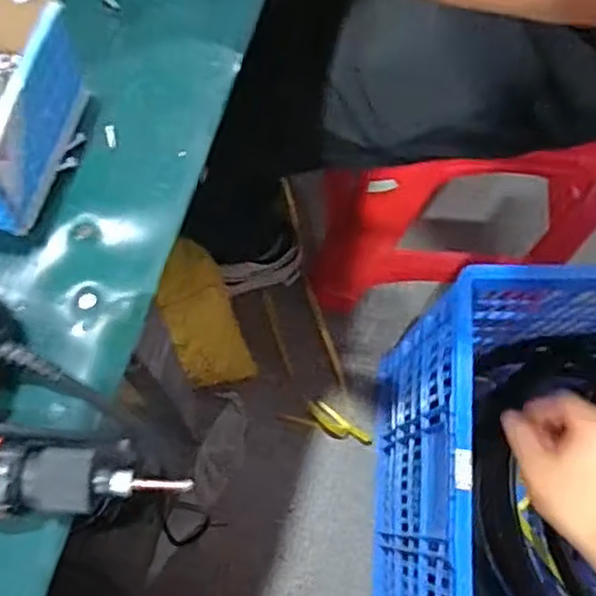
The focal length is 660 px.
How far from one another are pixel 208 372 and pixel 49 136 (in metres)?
0.647

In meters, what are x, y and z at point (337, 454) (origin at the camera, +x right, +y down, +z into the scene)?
(0.060, 0.253, 1.051)

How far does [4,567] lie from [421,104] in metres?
0.501

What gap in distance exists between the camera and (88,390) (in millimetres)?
349

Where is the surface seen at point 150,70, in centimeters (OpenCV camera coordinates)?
(-9.3, -13.8, 41.8)

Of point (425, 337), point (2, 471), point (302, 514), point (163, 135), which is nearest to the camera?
point (2, 471)

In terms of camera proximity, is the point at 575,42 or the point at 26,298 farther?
the point at 575,42

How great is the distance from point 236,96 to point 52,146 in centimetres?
55.3

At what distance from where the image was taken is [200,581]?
0.996 metres

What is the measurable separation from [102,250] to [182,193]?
5.7 cm

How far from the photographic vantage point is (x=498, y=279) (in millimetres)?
786

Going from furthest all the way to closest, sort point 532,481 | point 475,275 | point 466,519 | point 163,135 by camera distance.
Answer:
point 475,275, point 466,519, point 532,481, point 163,135

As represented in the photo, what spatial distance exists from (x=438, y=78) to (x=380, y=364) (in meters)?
0.572

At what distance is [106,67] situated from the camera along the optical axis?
0.416 m

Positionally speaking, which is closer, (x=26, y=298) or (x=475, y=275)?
(x=26, y=298)

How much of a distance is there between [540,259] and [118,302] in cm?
70.4

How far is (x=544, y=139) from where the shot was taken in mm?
609

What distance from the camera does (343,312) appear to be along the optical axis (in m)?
1.093

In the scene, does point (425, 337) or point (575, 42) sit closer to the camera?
point (575, 42)

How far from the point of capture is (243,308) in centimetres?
109.6

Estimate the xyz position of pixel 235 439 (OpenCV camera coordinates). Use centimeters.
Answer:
(-10.4, 23.2, 105.4)

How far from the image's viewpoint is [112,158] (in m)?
0.393

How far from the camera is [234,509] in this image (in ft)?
3.403
